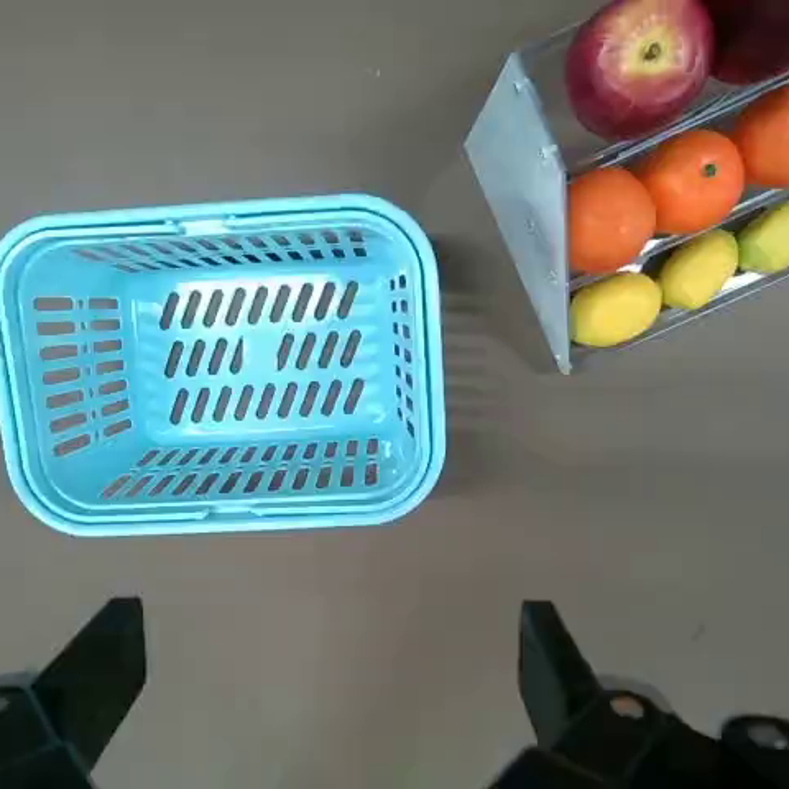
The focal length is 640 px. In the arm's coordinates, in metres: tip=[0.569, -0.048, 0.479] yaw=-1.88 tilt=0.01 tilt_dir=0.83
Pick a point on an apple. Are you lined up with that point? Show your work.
Apple: pixel (638, 61)
Going straight down, the gripper lands at: (374, 395)
Error right in the picture ≈ 0.148 m
Error up in the picture ≈ 0.212 m
Picture right, in the arm's axes = (cos(yaw), sin(yaw)) = (cos(-1.88), sin(-1.88)) = (-0.304, -0.953)
Picture up, in the arm's axes = (-sin(yaw), cos(yaw)) = (0.953, -0.304)
Move = error right × picture right + error up × picture up = 0.148 × (-0.304, -0.953) + 0.212 × (0.953, -0.304) = (0.157, -0.205) m
Target = tip + move = (0.569, -0.048) + (0.157, -0.205) = (0.726, -0.253) m
Length of the move = √(0.157² + (-0.205)²) = 0.258 m
Lined up (within 0.02 m)? 0.258 ≥ 0.02, so no
